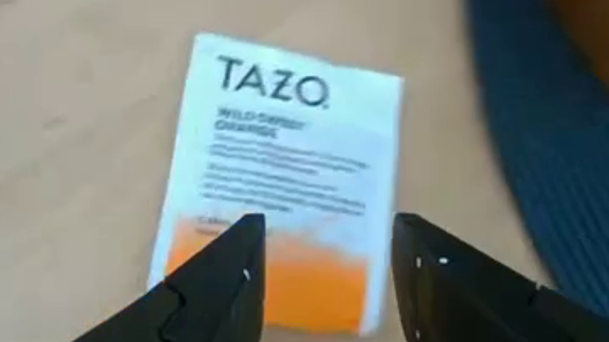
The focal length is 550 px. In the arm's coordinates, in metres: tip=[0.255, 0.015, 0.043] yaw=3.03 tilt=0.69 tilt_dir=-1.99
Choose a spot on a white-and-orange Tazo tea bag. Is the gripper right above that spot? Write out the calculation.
White-and-orange Tazo tea bag: at (283, 209)
Where the gripper would land: (257, 260)
Gap right in the picture ≈ 0.007 m
Gap up in the picture ≈ 0.014 m
Picture right, in the arm's axes = (cos(yaw), sin(yaw)) = (cos(3.03), sin(3.03)) = (-0.994, 0.111)
Picture up, in the arm's axes = (-sin(yaw), cos(yaw)) = (-0.111, -0.994)
Move = gap right × picture right + gap up × picture up = 0.007 × (-0.994, 0.111) + 0.014 × (-0.111, -0.994) = (-0.009, -0.013) m
Goal = tip + move = (0.255, 0.015) + (-0.009, -0.013) = (0.246, 0.002) m
Length of the move = √((-0.009)² + (-0.013)²) = 0.016 m
Lined up (within 0.02 m)? 0.016 < 0.02, so yes
